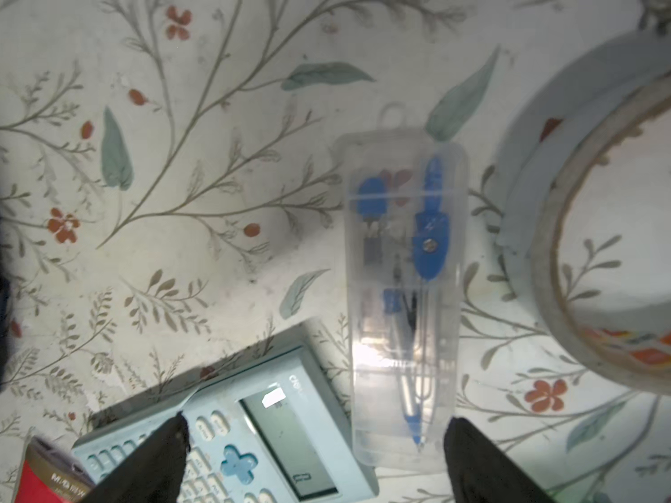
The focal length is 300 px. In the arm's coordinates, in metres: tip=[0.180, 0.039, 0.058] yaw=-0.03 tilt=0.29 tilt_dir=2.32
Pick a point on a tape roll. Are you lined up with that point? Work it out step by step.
Tape roll: pixel (649, 223)
Spot straight below the gripper: (337, 346)
Error right in the picture ≈ 0.106 m
Error up in the picture ≈ 0.058 m
Picture right, in the arm's axes = (cos(yaw), sin(yaw)) = (cos(-0.03), sin(-0.03)) = (1.000, -0.030)
Picture up, in the arm's axes = (-sin(yaw), cos(yaw)) = (0.030, 1.000)
Move = error right × picture right + error up × picture up = 0.106 × (1.000, -0.030) + 0.058 × (0.030, 1.000) = (0.108, 0.055) m
Goal = tip + move = (0.180, 0.039) + (0.108, 0.055) = (0.288, 0.094) m
Distance to move = √(0.108² + 0.055²) = 0.121 m
Lined up (within 0.02 m)? 0.121 ≥ 0.02, so no
